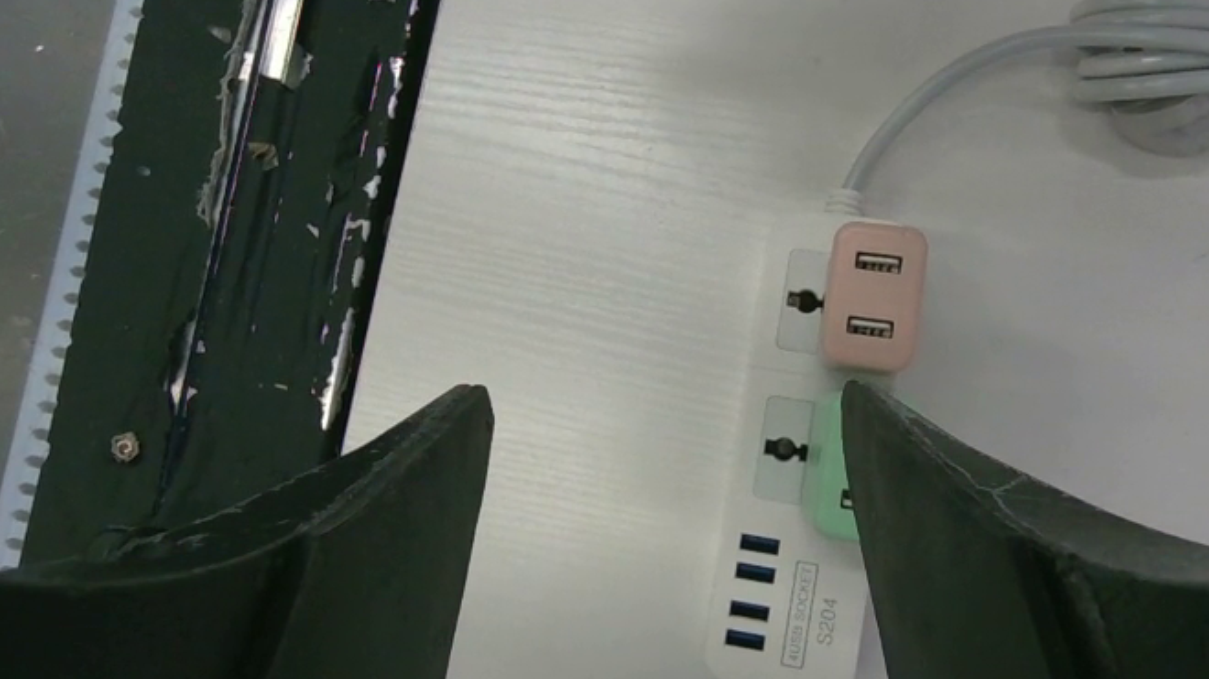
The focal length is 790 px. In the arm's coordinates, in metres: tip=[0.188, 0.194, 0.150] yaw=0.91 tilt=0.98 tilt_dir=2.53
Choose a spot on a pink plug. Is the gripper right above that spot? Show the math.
Pink plug: pixel (872, 293)
Where the gripper would land: (689, 389)
Error right in the image ≈ 0.053 m
Error up in the image ≈ 0.027 m
Image right, in the arm's axes = (cos(yaw), sin(yaw)) = (cos(0.91), sin(0.91)) = (0.614, 0.790)
Image up, in the arm's axes = (-sin(yaw), cos(yaw)) = (-0.790, 0.614)
Move = error right · image right + error up · image up = 0.053 · (0.614, 0.790) + 0.027 · (-0.790, 0.614) = (0.011, 0.058) m
Target = tip + move = (0.188, 0.194) + (0.011, 0.058) = (0.199, 0.252) m
Distance to move = √(0.011² + 0.058²) = 0.059 m
Lined up (within 0.02 m)? 0.059 ≥ 0.02, so no
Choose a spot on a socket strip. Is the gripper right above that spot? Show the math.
Socket strip: pixel (795, 617)
Where the gripper would land: (689, 389)
Error right in the image ≈ 0.035 m
Error up in the image ≈ -0.073 m
Image right, in the arm's axes = (cos(yaw), sin(yaw)) = (cos(0.91), sin(0.91)) = (0.614, 0.790)
Image up, in the arm's axes = (-sin(yaw), cos(yaw)) = (-0.790, 0.614)
Move = error right · image right + error up · image up = 0.035 · (0.614, 0.790) + (-0.073) · (-0.790, 0.614) = (0.079, -0.017) m
Target = tip + move = (0.188, 0.194) + (0.079, -0.017) = (0.267, 0.177) m
Distance to move = √(0.079² + (-0.017)²) = 0.081 m
Lined up (within 0.02 m)? 0.081 ≥ 0.02, so no
